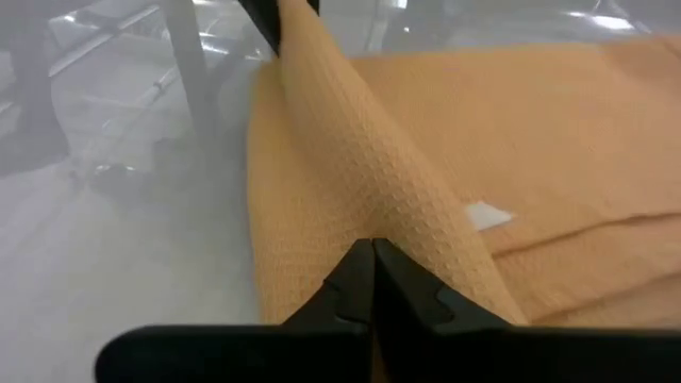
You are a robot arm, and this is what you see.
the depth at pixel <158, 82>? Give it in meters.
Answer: Estimated at 0.216 m.
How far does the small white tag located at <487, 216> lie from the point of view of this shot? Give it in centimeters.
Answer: Somewhere near 14.9 cm.
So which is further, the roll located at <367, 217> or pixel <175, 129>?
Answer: My answer is pixel <175, 129>.
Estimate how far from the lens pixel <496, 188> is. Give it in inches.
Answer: The camera is 6.3 in from pixel <496, 188>.
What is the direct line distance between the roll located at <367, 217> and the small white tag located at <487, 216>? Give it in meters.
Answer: ~0.062 m
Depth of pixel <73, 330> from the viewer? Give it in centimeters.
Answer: The camera is 11.0 cm from pixel <73, 330>.
